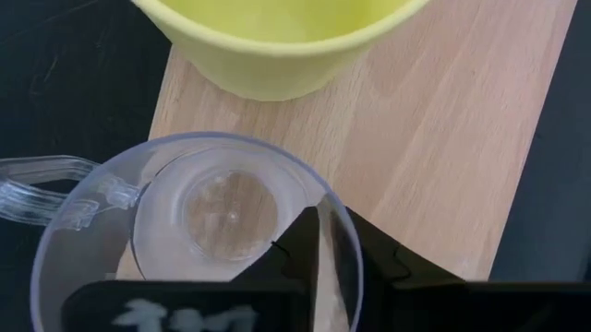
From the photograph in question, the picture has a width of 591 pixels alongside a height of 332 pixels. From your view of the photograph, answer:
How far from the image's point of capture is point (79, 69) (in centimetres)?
16.7

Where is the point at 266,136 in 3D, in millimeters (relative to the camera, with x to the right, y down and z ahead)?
(-14, -15, 144)

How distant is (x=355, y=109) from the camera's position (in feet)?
0.489

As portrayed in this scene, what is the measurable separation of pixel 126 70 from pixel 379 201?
15.9cm

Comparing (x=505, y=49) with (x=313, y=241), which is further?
(x=505, y=49)

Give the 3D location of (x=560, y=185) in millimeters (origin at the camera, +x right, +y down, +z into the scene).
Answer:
(179, 12, 199)

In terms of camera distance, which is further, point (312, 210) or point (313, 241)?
point (312, 210)

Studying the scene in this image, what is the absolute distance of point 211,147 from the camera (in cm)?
13.8

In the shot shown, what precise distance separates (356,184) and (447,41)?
3.44 inches

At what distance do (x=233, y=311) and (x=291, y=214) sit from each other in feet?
0.363

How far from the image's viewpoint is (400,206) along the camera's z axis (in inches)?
6.15

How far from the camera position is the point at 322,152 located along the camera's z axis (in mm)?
149

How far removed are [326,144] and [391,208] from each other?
0.159 ft

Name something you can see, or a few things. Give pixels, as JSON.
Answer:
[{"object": "glass cup", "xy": [199, 226]}]

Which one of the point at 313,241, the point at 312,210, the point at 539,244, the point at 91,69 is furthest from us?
the point at 539,244

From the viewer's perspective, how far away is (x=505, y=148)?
16.1cm

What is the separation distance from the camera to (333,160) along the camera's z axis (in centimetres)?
15.0

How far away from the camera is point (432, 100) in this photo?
154 millimetres
